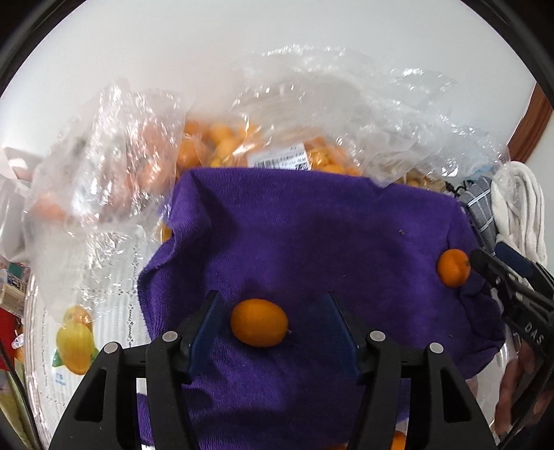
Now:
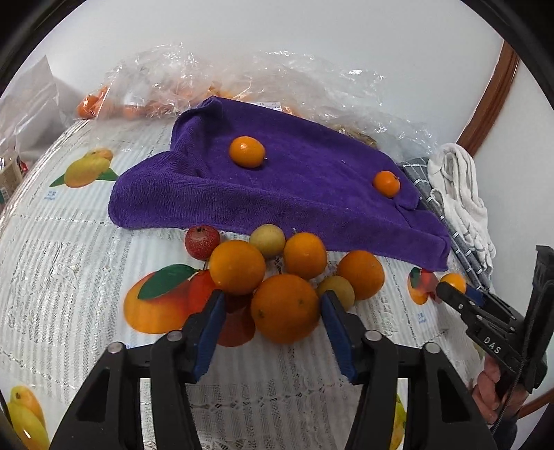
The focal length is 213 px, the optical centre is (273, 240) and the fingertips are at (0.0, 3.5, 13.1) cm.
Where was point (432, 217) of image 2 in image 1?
[494, 306]
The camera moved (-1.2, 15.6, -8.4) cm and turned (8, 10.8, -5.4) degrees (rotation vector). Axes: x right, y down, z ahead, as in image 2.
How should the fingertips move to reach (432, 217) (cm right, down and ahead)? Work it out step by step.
Same point in image 1: (494, 306)
Lens distortion: too large to triangulate
Depth by eye: about 24.5 cm
Right of the camera: about 23.0 cm
Down from the camera: about -3.4 cm
Offset = (right, down, depth) - fingertips = (23.0, -3.4, 24.5) - (0.0, 3.5, 13.1) = (23.0, -6.9, 11.4) cm
Between the fingers? no
